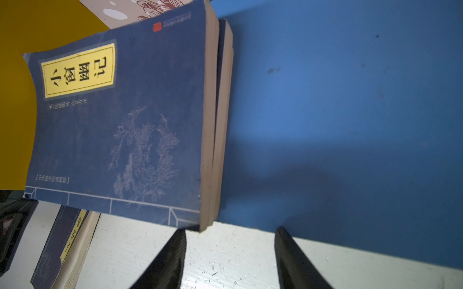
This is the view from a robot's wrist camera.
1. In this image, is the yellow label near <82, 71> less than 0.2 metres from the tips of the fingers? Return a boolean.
true
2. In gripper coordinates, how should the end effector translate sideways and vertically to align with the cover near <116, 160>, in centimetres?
The alignment correction needed for the cover near <116, 160> in the end effector's frame is 8.0 centimetres to the left and 2.5 centimetres up.
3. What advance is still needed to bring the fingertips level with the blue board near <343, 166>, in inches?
0.6 inches forward.
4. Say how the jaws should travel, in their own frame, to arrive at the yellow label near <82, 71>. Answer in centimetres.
Move the gripper 12.1 centimetres to the left, 7.6 centimetres up and 8.4 centimetres forward.
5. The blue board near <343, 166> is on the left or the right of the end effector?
Right, that's it.
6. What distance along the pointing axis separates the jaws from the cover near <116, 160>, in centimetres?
Something like 3.7 centimetres.
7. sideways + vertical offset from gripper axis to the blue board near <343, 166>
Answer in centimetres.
To center the blue board near <343, 166> on the tool axis, the gripper moves 6.6 centimetres to the right and 3.4 centimetres up.
